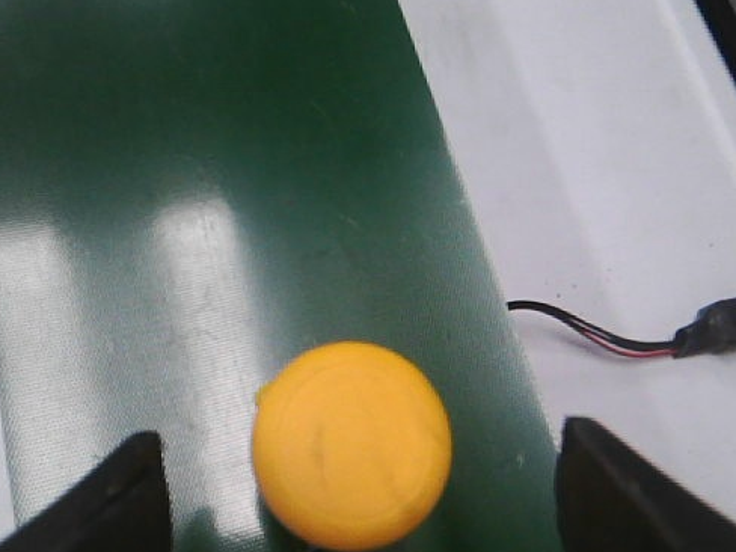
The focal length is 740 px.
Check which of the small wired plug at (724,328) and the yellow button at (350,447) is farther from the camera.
The small wired plug.
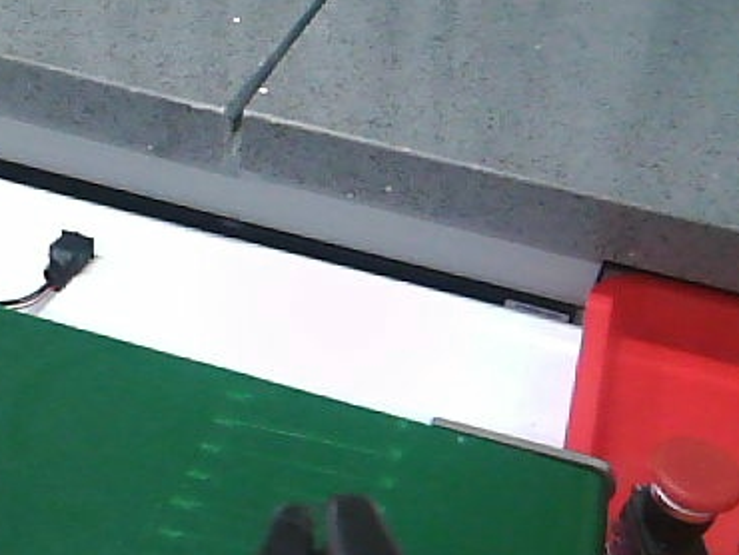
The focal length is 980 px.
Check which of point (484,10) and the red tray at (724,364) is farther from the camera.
Point (484,10).
